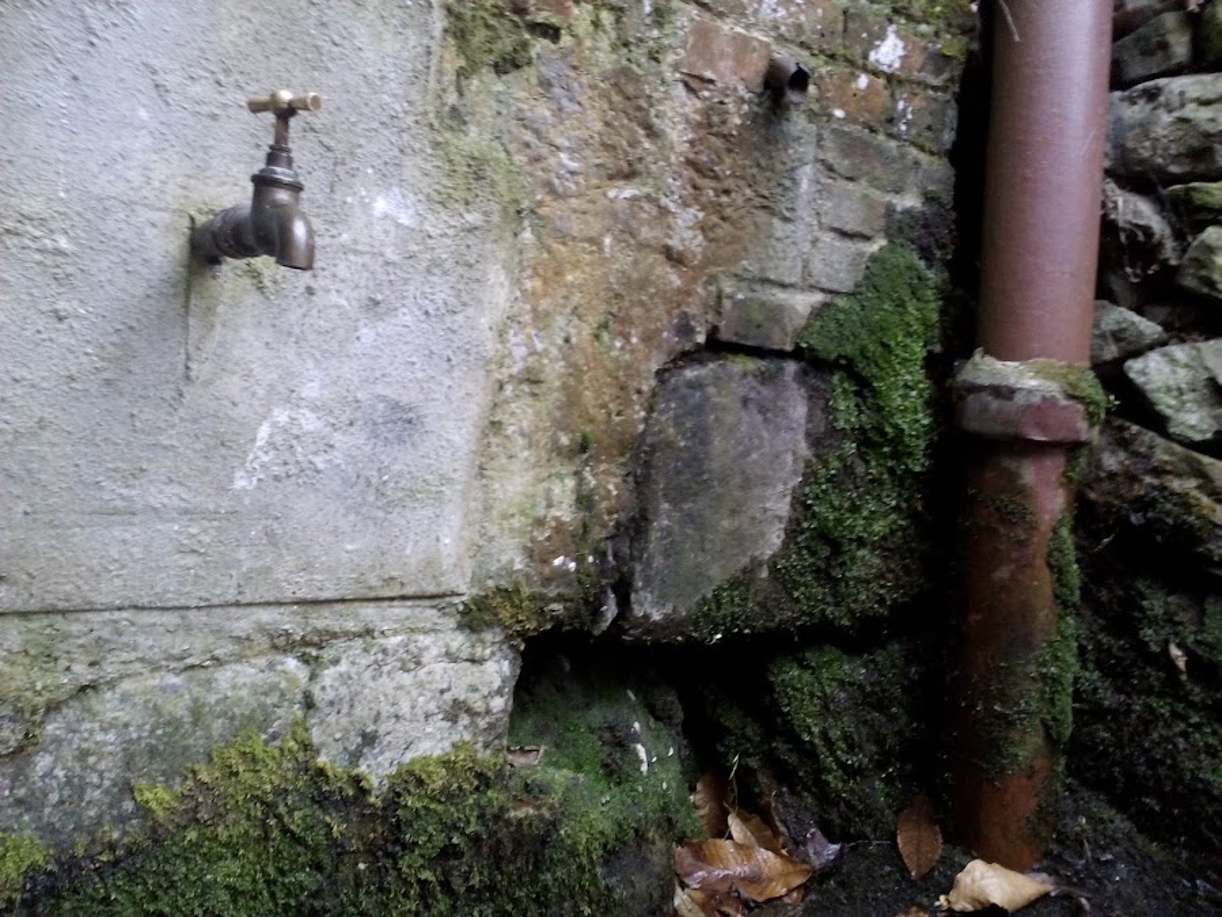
Range to the spot at (327, 181), in cm? Digits only. Answer: 83.1
From the camera's viewpoint, is the red brick seen at (725, 55) closer in than the spot at (86, 444)? Answer yes or no. Answer: no
Between the rough stone seen at (717, 480) and the spot at (86, 444), what's the distance, in cm? Digits only. Answer: 45.2
For this image, determine the depth of the rough stone seen at (717, 480). In cm, please. Digits only. Answer: 98.8
